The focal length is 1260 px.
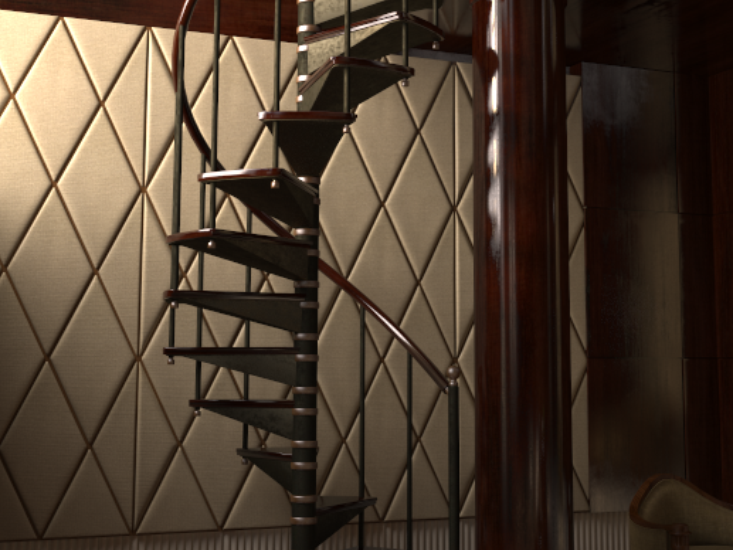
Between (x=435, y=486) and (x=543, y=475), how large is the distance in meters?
0.95

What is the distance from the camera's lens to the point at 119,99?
4.43 metres

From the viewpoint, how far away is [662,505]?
14.9 ft

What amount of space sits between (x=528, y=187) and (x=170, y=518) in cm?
167

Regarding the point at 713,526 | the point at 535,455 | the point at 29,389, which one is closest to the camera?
the point at 535,455

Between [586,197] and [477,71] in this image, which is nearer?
[477,71]

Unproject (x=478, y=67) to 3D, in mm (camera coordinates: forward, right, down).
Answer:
(4053, 365, -677)

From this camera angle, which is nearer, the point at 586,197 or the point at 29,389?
the point at 29,389

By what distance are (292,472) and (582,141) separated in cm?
197

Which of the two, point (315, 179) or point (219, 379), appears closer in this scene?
point (315, 179)

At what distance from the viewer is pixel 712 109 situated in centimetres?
534

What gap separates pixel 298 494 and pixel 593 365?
1.59 metres

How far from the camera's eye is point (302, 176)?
4.04 m

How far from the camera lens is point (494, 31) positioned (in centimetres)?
401

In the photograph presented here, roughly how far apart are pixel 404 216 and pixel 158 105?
39.9 inches

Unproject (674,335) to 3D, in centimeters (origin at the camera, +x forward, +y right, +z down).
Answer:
(519, 128, 25)

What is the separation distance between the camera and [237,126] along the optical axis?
457cm

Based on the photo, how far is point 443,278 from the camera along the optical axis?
4839mm

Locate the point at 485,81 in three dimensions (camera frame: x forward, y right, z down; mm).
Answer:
(4016, 384, -624)

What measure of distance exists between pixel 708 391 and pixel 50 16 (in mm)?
3007

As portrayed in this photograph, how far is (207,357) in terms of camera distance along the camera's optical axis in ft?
13.2

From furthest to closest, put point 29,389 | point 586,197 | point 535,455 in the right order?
1. point 586,197
2. point 29,389
3. point 535,455

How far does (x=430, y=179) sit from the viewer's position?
15.9 feet
